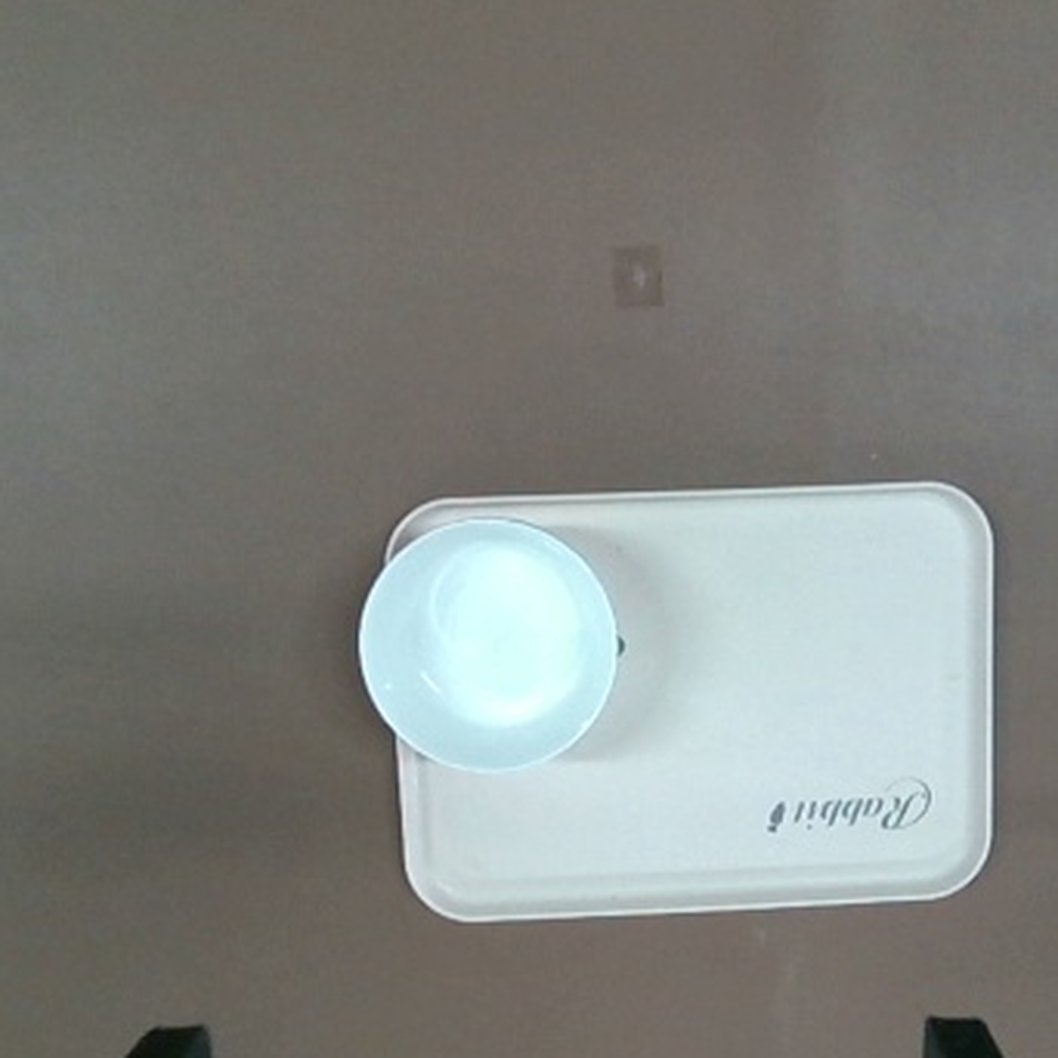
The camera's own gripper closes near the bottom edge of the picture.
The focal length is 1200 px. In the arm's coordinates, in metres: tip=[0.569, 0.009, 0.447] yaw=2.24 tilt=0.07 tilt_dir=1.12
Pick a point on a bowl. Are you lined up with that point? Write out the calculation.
Bowl: at (484, 651)
Where the gripper would land: (603, 597)
Error right in the image ≈ -0.060 m
Error up in the image ≈ -0.029 m
Image right, in the arm's axes = (cos(yaw), sin(yaw)) = (cos(2.24), sin(2.24)) = (-0.620, 0.784)
Image up, in the arm's axes = (-sin(yaw), cos(yaw)) = (-0.784, -0.620)
Move = error right * image right + error up * image up = -0.060 * (-0.620, 0.784) + (-0.029) * (-0.784, -0.620) = (0.060, -0.029) m
New position = tip + move = (0.569, 0.009) + (0.060, -0.029) = (0.629, -0.020) m
Length of the move = sqrt(0.060^2 + (-0.029)^2) = 0.067 m
Lined up (within 0.02 m)? 0.067 >= 0.02, so no
